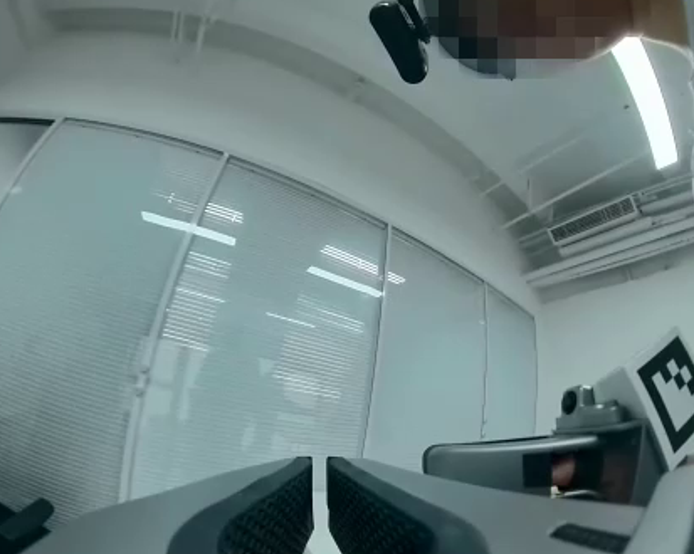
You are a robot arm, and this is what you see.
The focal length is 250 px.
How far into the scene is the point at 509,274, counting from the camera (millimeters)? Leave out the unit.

2536

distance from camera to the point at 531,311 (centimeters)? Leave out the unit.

260.8

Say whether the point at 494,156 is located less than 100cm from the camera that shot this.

No

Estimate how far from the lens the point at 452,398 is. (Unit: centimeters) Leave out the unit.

156.5

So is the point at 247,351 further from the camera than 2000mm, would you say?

No

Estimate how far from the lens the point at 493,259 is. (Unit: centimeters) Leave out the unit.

241.6

